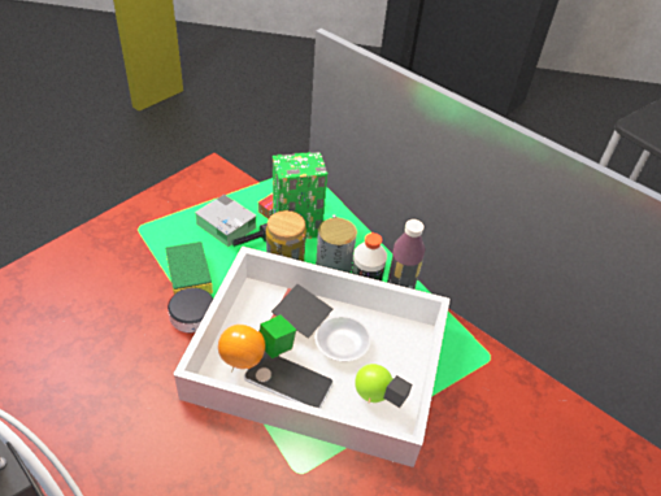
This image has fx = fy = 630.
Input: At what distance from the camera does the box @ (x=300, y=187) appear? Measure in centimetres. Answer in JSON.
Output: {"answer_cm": 122.1}
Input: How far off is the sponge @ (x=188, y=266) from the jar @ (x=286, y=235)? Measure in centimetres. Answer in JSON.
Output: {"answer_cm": 19.8}
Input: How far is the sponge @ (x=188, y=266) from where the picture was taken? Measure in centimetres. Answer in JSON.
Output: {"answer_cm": 120.0}
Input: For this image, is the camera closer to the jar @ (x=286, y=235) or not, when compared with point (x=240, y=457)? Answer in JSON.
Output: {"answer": false}
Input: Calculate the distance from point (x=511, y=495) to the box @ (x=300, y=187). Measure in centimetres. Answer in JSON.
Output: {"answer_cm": 65.7}
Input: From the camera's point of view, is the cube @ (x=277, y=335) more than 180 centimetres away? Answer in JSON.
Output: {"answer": false}
